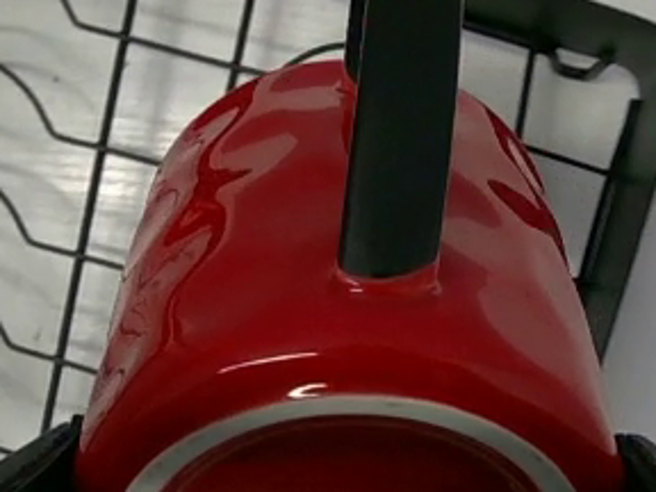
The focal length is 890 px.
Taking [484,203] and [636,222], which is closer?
[484,203]

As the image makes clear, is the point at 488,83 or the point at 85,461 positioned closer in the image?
the point at 85,461

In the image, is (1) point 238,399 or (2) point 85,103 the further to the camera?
(2) point 85,103

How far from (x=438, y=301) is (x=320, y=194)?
0.087ft

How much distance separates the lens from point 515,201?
14.6 cm

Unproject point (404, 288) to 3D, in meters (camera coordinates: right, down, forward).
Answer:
(0.010, 0.005, 0.112)

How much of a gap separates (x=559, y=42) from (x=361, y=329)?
7.71 inches

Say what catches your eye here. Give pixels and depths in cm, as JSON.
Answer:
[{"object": "black handle", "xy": [402, 133], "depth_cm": 11.5}]

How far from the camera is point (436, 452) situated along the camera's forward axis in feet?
0.398

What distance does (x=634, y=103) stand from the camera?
27.8 cm

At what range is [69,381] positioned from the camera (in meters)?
0.316

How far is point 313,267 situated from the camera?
0.384 feet

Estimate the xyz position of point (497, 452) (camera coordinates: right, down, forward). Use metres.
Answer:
(0.022, 0.026, 0.111)

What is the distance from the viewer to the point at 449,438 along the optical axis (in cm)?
11.2

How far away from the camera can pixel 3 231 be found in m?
0.313

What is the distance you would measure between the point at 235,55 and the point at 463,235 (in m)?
0.186

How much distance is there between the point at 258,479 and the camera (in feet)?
0.407

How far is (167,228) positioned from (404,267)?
0.047 metres
